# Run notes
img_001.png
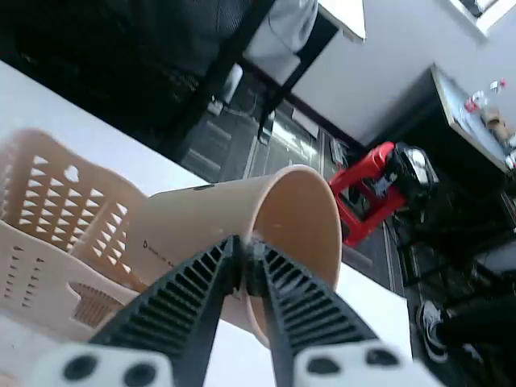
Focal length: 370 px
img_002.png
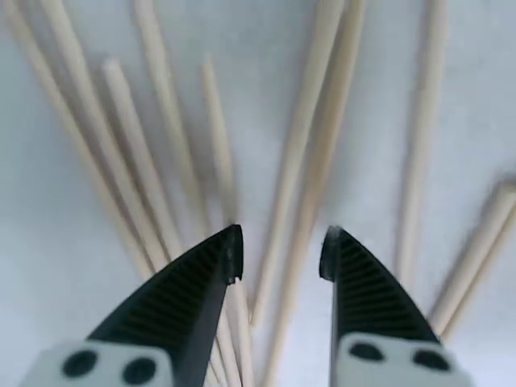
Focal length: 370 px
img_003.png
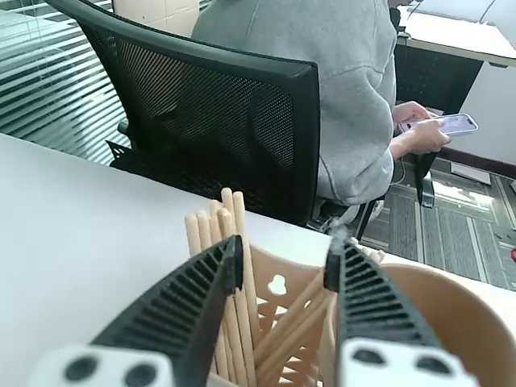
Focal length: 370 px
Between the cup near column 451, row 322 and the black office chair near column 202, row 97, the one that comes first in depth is the cup.
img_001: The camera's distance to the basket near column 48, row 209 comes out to 0.35 m.
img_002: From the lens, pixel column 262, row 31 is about 0.11 m away.
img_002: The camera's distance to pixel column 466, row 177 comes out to 0.13 m.
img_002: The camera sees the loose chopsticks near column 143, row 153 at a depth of 0.13 m.
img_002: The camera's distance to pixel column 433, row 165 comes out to 0.12 m.
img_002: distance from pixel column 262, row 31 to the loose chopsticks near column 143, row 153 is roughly 0.06 m
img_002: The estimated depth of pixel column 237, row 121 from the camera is 0.12 m.
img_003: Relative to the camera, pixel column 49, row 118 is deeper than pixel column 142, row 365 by 0.81 m.
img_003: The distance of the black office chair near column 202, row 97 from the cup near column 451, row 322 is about 0.41 m.
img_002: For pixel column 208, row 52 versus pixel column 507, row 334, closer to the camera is pixel column 208, row 52.
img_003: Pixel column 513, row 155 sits 2.09 m from the camera.
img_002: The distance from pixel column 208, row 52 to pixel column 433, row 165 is 0.08 m.
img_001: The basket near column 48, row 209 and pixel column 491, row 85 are 2.53 m apart.
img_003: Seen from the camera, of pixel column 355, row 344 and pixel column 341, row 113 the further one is pixel column 341, row 113.
